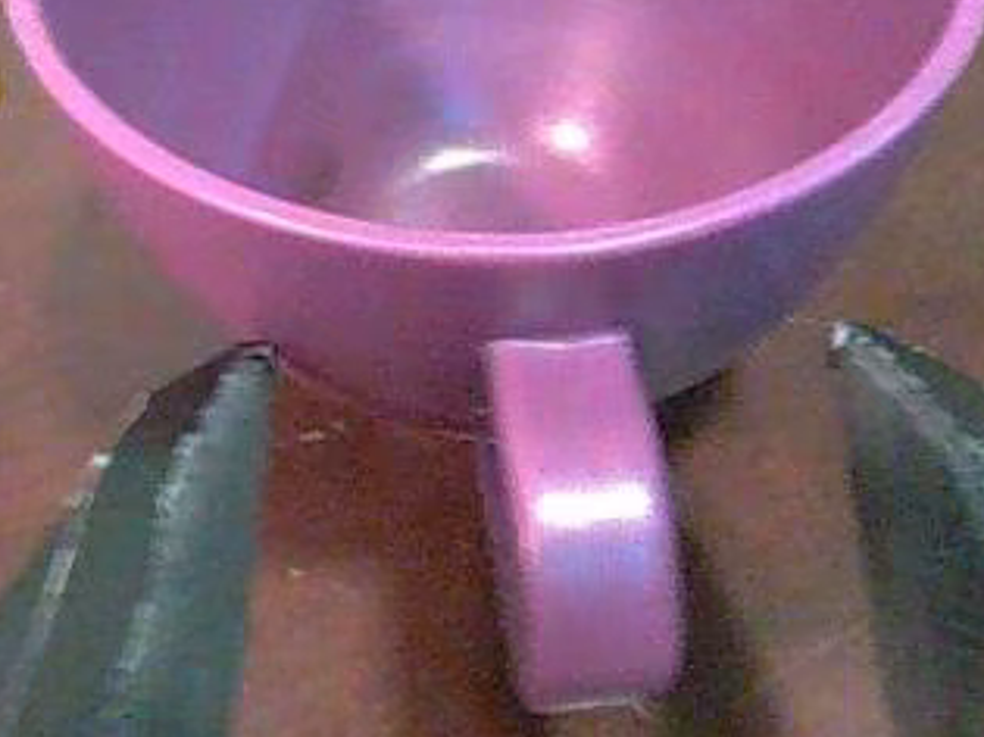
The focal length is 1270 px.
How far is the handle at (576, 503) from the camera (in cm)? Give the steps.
Actual span ≈ 3.0 cm
Opposite edges: (552, 342), (607, 700)
Span in pixels = sqrt((607 - 552)^2 + (700 - 342)^2) = 362 px
Distance from the camera = focal length * actual span / span in pixels = 1270 * 3.0 / 362 = 10.5 cm
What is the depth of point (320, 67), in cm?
18.7
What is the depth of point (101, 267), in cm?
18.8
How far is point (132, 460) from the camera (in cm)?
8.6
